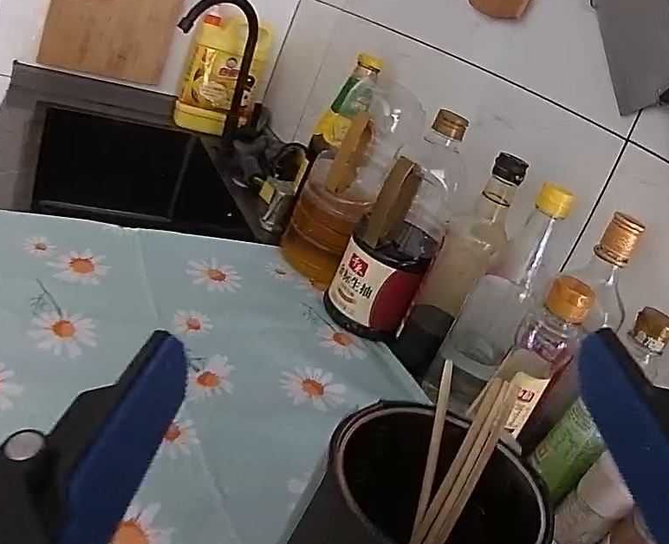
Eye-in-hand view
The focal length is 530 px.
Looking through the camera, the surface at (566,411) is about 41.9 cm away.
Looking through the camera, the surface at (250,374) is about 48.3 cm away.
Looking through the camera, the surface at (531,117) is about 52.2 cm away.
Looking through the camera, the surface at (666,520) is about 6.9 cm away.
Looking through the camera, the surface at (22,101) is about 80.1 cm away.
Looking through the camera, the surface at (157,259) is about 58.2 cm away.
